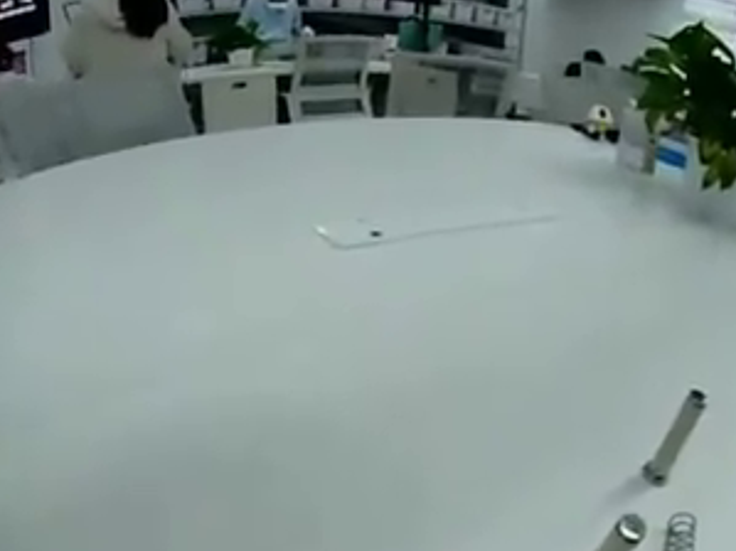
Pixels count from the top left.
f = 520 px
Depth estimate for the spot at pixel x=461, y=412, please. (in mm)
Depth: 284 millimeters.
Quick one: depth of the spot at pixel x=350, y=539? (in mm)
Its depth is about 203 millimeters.
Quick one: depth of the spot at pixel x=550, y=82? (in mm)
Roughly 1675 millimeters.
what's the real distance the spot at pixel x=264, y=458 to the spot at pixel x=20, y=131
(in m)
They're about 0.983 meters apart.
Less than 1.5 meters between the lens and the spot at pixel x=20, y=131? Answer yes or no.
yes
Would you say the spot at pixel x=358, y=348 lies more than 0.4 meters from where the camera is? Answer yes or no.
no
